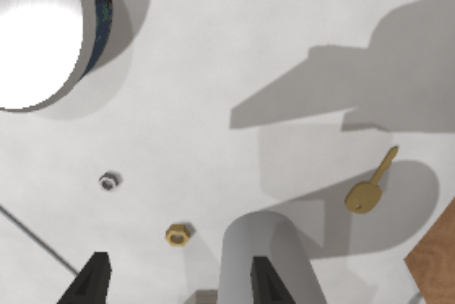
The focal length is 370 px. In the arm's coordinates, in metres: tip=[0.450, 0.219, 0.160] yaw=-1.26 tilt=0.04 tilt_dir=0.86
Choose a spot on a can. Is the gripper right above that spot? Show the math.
Can: pixel (21, 13)
Going straight down, the gripper lands at: (190, 152)
Error right in the image ≈ -0.068 m
Error up in the image ≈ 0.080 m
Image right, in the arm's axes = (cos(yaw), sin(yaw)) = (cos(-1.26), sin(-1.26)) = (0.306, -0.952)
Image up, in the arm's axes = (-sin(yaw), cos(yaw)) = (0.952, 0.306)
Move = error right × image right + error up × image up = -0.068 × (0.306, -0.952) + 0.080 × (0.952, 0.306) = (0.055, 0.089) m
Target = tip + move = (0.450, 0.219) + (0.055, 0.089) = (0.505, 0.308) m
Length of the move = √(0.055² + 0.089²) = 0.105 m
Lined up (within 0.02 m)? 0.105 ≥ 0.02, so no
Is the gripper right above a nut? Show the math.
Nut: pixel (106, 186)
Going straight down, the gripper lands at: (190, 152)
Error right in the image ≈ -0.048 m
Error up in the image ≈ -0.023 m
Image right, in the arm's axes = (cos(yaw), sin(yaw)) = (cos(-1.26), sin(-1.26)) = (0.306, -0.952)
Image up, in the arm's axes = (-sin(yaw), cos(yaw)) = (0.952, 0.306)
Move = error right × image right + error up × image up = -0.048 × (0.306, -0.952) + (-0.023) × (0.952, 0.306) = (-0.037, 0.039) m
Target = tip + move = (0.450, 0.219) + (-0.037, 0.039) = (0.413, 0.258) m
Length of the move = √((-0.037)² + 0.039²) = 0.054 m
Lined up (within 0.02 m)? 0.054 ≥ 0.02, so no
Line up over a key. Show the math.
Key: pixel (369, 189)
Going straight down, the gripper lands at: (190, 152)
Error right in the image ≈ 0.107 m
Error up in the image ≈ -0.023 m
Image right, in the arm's axes = (cos(yaw), sin(yaw)) = (cos(-1.26), sin(-1.26)) = (0.306, -0.952)
Image up, in the arm's axes = (-sin(yaw), cos(yaw)) = (0.952, 0.306)
Move = error right × image right + error up × image up = 0.107 × (0.306, -0.952) + (-0.023) × (0.952, 0.306) = (0.011, -0.109) m
Target = tip + move = (0.450, 0.219) + (0.011, -0.109) = (0.461, 0.110) m
Length of the move = √(0.011² + (-0.109)²) = 0.110 m
Lined up to begin with (within 0.02 m)? 0.110 ≥ 0.02, so no
